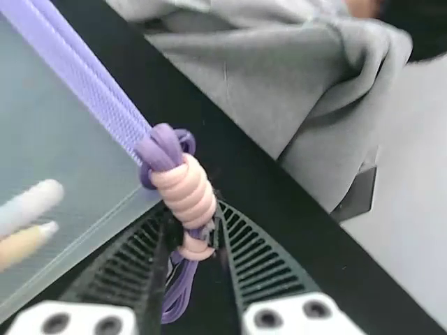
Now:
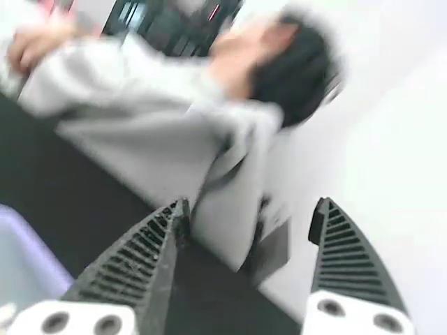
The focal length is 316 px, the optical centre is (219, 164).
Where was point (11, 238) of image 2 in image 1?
[90, 158]
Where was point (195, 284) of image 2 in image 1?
[284, 234]
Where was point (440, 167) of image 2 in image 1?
out of view
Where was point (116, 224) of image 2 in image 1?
[201, 154]
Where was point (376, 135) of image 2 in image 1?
out of view
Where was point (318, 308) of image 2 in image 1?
on the gripper
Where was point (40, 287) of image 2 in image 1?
[120, 218]
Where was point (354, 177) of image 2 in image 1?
out of view
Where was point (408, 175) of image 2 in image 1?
out of view
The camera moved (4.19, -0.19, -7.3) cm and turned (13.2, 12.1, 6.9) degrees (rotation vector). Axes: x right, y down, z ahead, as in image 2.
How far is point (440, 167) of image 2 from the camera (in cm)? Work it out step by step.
Same point in image 1: out of view, so can't triangulate
Depth by eye ≈ 80.0 cm
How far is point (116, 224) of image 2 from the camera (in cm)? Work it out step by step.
Same point in image 1: (201, 154)
Lens distortion: small
Corrected for the turn = (201, 154) rotated by (-13.2, -12.1, -6.9) degrees = (134, 235)
Disparity in x = 134 − 116 = 18 px
Pixels from centre = 134 − 219 = -85 px
Depth = (focal length × move right − pixels from centre × move ahead) / disparity = (316 × 4.19 − (-85) × (-7.3)) / 18 = (1324.04 − 620.5) / 18 = 703.54 / 18 = 39.1 cm
